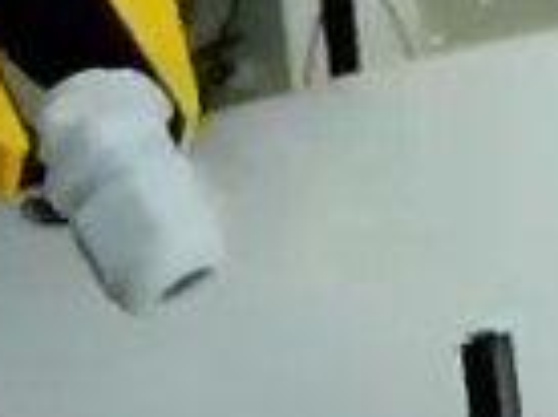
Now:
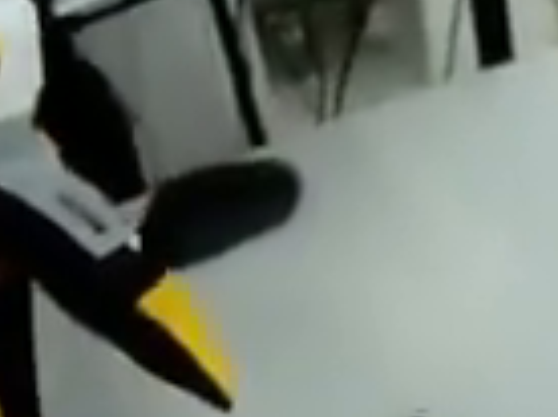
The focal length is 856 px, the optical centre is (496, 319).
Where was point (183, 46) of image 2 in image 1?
hidden
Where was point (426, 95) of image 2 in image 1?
[281, 104]
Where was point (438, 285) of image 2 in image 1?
[282, 241]
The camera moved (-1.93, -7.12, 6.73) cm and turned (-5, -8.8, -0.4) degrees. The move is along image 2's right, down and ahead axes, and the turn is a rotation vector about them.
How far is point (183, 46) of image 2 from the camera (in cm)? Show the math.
Same point in image 1: hidden, so can't triangulate
Depth by eye ≈ 166.5 cm
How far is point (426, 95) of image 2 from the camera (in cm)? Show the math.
Same point in image 1: (281, 104)
Lens distortion: too large to triangulate
Depth by eye ≈ 58.0 cm
